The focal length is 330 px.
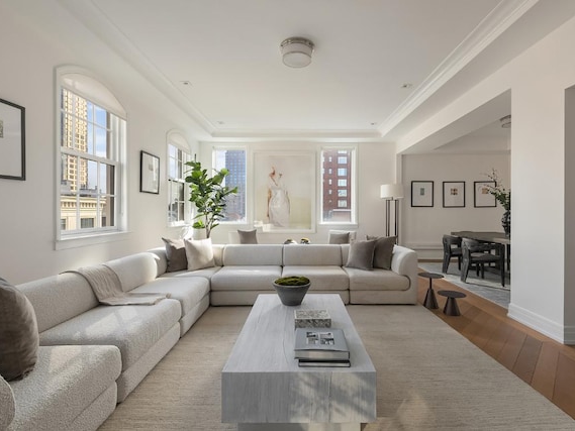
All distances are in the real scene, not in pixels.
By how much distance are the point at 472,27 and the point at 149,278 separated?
157 inches

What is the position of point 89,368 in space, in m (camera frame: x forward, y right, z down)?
(1.63, -0.96, 0.75)

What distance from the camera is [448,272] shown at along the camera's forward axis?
19.2 ft

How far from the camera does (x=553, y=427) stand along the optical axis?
1646mm

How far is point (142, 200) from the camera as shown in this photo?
15.7 ft

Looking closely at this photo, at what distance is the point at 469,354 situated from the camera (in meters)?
2.49

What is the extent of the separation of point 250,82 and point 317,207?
3.67 metres

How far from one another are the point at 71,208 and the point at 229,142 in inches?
168

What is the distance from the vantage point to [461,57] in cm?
339

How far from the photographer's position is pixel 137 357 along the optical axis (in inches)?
81.2

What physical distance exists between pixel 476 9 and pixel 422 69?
46.2 inches

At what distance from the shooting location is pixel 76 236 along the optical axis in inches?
137

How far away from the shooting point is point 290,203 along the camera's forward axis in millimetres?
7363

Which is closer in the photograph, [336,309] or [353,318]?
[336,309]

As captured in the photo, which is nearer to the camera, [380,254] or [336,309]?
[336,309]

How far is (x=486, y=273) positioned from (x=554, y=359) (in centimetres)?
380

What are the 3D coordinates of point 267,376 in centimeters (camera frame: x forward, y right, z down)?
(152, -9, 75)

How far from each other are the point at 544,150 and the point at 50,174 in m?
4.56

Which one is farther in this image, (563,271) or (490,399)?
(563,271)

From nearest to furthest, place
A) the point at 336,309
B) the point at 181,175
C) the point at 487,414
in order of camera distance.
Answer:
1. the point at 487,414
2. the point at 336,309
3. the point at 181,175

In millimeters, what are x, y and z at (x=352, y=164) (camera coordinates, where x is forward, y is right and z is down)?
(7470, 1498, -1189)

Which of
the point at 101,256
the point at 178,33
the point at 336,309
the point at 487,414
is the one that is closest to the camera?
the point at 487,414

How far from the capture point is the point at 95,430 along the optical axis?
5.50ft
